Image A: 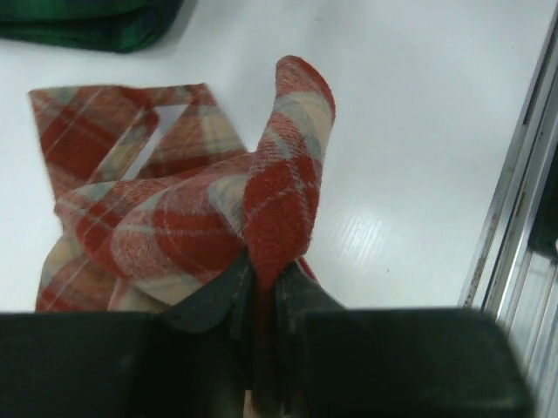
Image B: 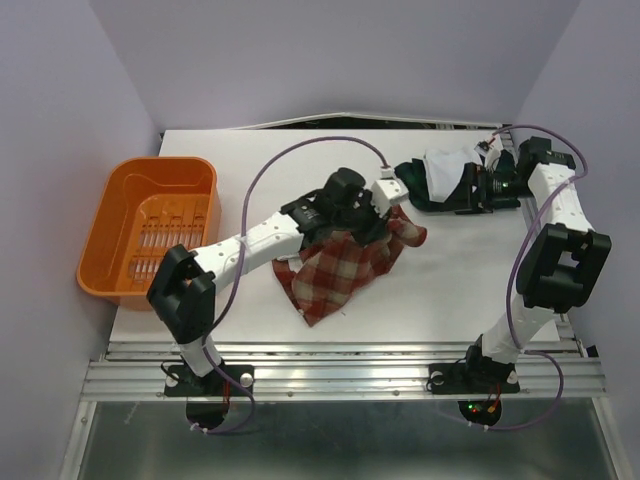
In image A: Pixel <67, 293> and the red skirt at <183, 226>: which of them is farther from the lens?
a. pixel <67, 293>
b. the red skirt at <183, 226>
a
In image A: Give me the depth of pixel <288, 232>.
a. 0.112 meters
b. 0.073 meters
a
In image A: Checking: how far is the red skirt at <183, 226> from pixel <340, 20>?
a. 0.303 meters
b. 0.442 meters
a
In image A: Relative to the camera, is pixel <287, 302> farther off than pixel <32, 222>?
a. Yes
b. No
b
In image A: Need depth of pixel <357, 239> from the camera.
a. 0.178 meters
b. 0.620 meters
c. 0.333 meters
c
